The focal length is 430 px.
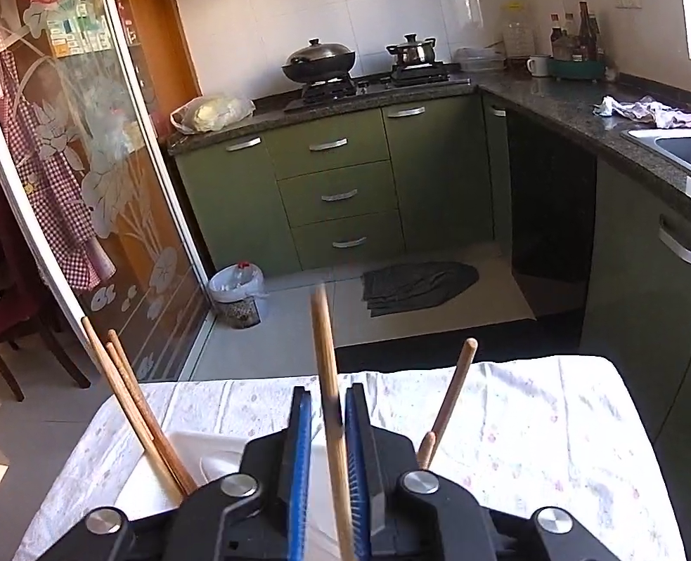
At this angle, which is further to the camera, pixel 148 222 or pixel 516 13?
pixel 516 13

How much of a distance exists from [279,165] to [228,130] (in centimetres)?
25.5

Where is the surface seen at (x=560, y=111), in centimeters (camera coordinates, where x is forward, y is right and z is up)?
(95.4, 55.4, 43.4)

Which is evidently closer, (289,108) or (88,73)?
(88,73)

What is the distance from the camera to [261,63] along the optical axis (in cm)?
197.1

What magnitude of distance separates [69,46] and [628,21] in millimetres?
1912

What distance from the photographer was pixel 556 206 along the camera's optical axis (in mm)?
1057

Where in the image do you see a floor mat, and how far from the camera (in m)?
[418, 287], 1.834 m

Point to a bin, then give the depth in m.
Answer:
[239, 294], 1.761 m

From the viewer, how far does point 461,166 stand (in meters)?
1.69

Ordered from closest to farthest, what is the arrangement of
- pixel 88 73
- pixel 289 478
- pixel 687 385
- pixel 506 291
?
1. pixel 289 478
2. pixel 687 385
3. pixel 88 73
4. pixel 506 291

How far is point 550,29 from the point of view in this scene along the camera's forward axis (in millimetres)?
1589

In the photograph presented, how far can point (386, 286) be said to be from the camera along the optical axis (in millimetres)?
1892

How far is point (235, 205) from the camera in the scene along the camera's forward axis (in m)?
1.80

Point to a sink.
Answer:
(678, 140)

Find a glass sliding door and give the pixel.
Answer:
[60, 129]

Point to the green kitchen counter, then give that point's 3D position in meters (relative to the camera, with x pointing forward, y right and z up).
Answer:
(666,173), at (0.541, 0.519, 0.176)

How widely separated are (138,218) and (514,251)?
1412mm

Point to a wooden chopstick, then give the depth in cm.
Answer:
(328, 382), 12.2 cm

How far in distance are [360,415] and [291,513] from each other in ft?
0.11

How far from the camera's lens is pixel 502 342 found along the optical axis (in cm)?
141.6

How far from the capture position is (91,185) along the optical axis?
1173mm

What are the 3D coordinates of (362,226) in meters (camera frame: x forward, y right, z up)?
(1.858, 0.073, 0.233)
